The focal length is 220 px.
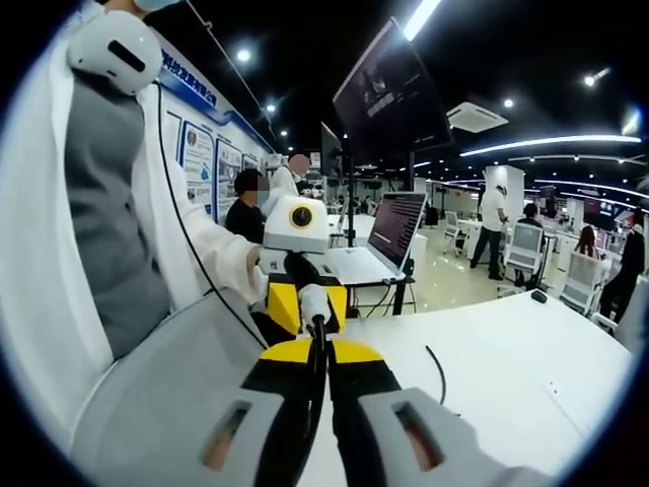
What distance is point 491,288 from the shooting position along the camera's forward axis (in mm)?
2298

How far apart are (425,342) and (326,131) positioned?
4.364 feet

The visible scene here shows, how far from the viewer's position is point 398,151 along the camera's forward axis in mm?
560

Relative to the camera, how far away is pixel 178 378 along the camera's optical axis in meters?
0.169

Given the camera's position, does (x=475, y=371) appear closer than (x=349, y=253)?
Yes

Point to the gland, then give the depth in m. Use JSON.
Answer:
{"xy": [312, 302], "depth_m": 0.143}

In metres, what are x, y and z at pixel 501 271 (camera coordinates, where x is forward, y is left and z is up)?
(2.549, -2.852, -0.440)

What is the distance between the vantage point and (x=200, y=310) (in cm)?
25.7

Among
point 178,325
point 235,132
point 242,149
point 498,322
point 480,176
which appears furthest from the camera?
point 480,176

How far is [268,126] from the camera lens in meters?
3.735

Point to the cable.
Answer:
(316,380)

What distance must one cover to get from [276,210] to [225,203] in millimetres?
2624

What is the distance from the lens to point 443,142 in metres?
0.383

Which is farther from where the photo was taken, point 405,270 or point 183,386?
point 405,270

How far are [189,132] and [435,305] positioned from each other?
3187 mm

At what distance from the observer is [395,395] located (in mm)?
55

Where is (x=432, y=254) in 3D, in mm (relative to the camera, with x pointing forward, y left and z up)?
(3997, -2216, -205)

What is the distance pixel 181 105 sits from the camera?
1.397 meters

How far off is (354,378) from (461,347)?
22.04 inches
